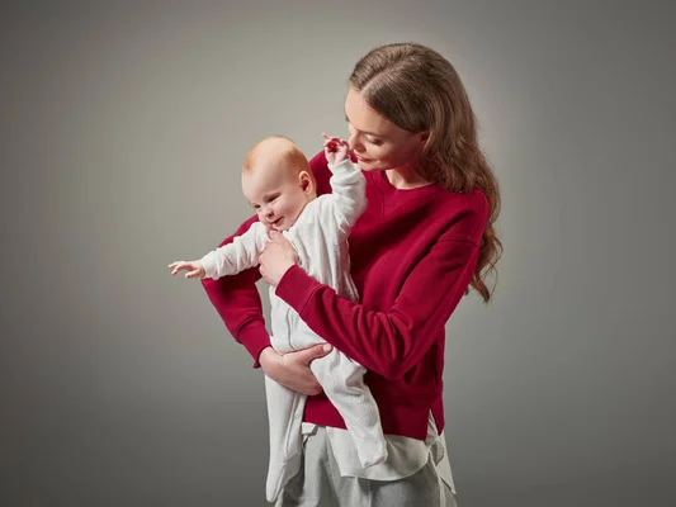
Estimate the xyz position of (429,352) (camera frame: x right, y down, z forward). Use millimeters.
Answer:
(224, 244, 2566)

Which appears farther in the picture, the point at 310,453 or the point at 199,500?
the point at 199,500

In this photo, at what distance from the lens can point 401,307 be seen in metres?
2.34

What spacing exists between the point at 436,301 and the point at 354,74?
57 centimetres

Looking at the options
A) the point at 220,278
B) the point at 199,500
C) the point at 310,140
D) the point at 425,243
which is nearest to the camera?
the point at 425,243

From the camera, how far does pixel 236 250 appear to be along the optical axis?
2.73 metres

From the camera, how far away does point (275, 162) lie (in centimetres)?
252

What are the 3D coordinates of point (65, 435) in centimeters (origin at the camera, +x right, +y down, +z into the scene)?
(-124, 83, 475)

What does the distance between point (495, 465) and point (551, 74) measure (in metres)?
1.96

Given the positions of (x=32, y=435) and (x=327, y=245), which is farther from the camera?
(x=32, y=435)

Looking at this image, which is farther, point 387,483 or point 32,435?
point 32,435

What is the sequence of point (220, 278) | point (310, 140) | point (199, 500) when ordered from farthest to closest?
point (310, 140) → point (199, 500) → point (220, 278)

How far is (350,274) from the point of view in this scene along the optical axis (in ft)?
8.39

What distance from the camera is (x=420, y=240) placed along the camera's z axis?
2412 millimetres

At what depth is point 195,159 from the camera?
17.6ft

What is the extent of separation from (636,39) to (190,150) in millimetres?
2308

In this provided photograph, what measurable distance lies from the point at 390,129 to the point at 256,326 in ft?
2.30

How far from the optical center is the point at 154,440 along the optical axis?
470cm

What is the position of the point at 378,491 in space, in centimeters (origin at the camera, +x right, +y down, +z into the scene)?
(10, 57, 250)

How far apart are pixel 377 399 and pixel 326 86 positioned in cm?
296

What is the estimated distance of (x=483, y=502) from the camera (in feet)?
13.6

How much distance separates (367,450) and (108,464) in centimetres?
237

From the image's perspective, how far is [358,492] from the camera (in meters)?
2.50
